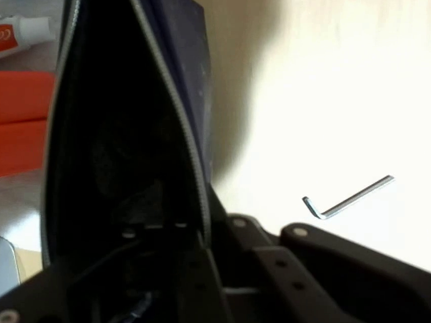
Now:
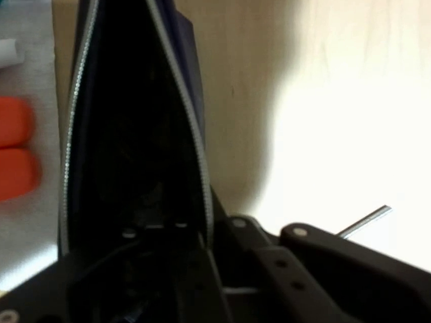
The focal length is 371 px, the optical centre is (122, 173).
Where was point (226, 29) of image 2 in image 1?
[245, 8]
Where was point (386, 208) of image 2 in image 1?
[389, 177]
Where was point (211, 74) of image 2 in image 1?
[229, 52]
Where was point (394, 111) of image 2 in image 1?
[400, 88]
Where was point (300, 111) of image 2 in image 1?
[312, 88]
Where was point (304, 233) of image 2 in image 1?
on the gripper
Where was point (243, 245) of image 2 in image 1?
on the gripper
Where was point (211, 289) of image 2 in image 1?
on the gripper
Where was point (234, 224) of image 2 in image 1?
on the gripper
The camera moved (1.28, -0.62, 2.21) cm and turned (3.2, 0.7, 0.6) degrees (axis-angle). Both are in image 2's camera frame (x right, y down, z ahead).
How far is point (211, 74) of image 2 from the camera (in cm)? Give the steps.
Match in image 1: (229, 52)
Lens distortion: small
With the camera's turn undone = (229, 52) rotated by (-3.2, -0.7, -0.6) degrees = (221, 74)
Parallax in x = 221 - 211 = 10 px
Pixels from centre = 221 - 122 = 99 px
Depth = (focal length × move right - pixels from centre × move ahead) / parallax = (371 × 1.28 - 99 × 2.21) / 10 = (474.88 - 218.79) / 10 = 256.09 / 10 = 25.6 cm
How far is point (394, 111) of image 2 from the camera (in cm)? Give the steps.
Match in image 1: (400, 88)
Lens distortion: small
With the camera's turn undone = (400, 88) rotated by (-3.2, -0.7, -0.6) degrees = (389, 107)
Parallax in x = 389 - 394 = -5 px, too small to triangulate
Estimated depth ≈ 24.0 cm
